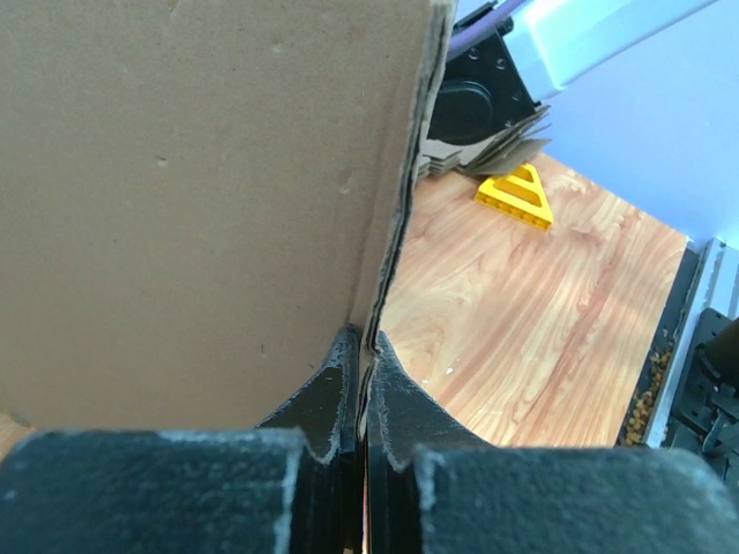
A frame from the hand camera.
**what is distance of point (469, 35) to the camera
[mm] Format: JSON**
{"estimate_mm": 292}

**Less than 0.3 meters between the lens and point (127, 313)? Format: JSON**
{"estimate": true}

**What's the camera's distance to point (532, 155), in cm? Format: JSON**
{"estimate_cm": 73.7}

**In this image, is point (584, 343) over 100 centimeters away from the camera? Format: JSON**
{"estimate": false}

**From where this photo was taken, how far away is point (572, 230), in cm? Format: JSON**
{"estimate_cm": 61.8}

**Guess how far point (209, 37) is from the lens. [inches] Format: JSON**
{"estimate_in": 4.3}

